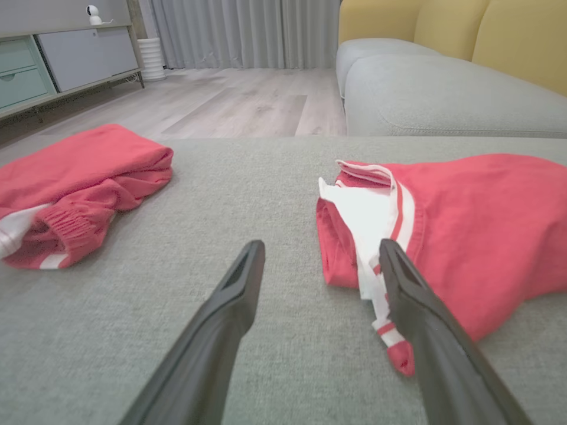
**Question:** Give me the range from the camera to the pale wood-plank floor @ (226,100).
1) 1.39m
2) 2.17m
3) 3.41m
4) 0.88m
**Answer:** 2

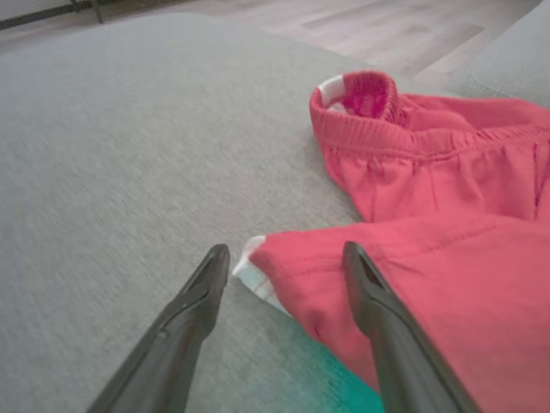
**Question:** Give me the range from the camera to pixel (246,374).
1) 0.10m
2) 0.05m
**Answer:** 1

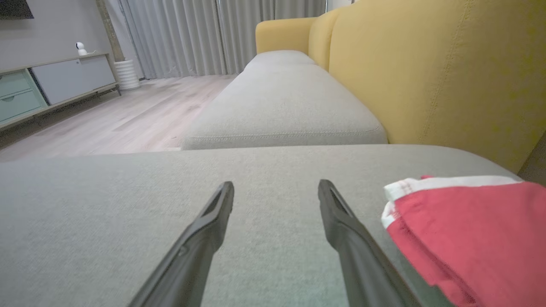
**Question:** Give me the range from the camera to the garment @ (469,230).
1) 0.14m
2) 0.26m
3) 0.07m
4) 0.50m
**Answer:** 1

